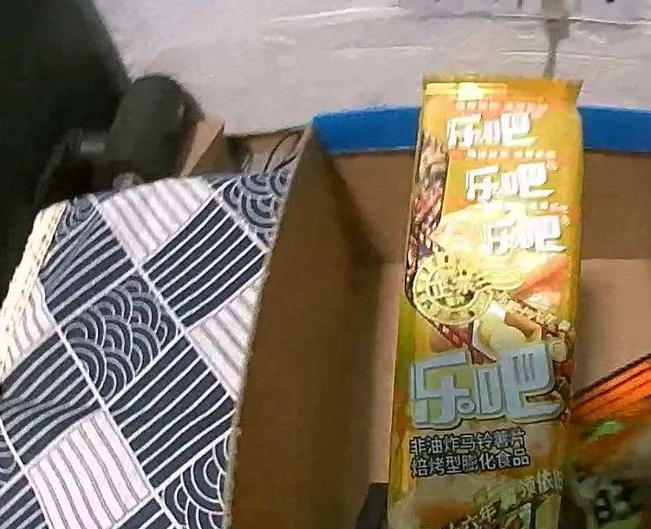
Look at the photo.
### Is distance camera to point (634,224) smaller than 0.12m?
no

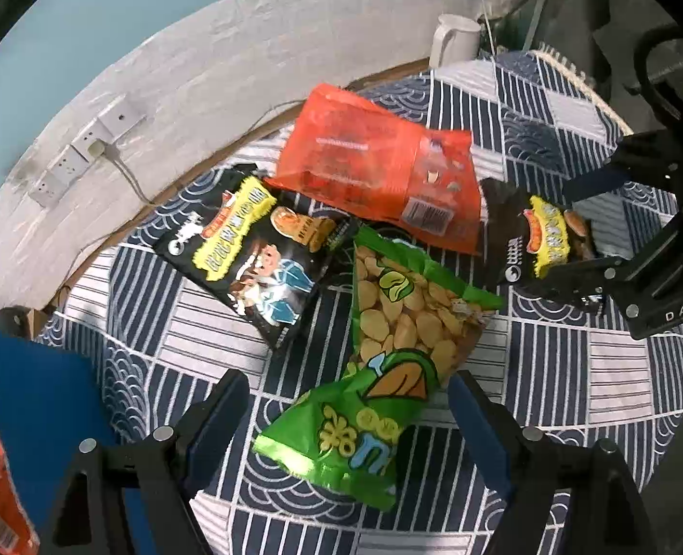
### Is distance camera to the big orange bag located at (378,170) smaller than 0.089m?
no

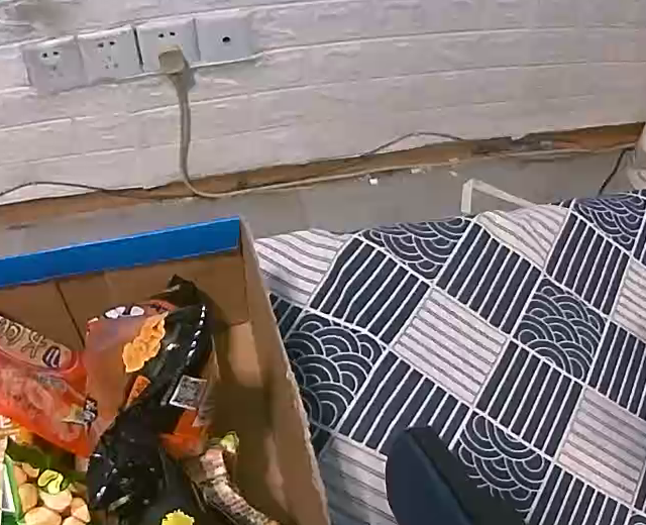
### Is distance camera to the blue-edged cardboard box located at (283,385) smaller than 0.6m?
yes

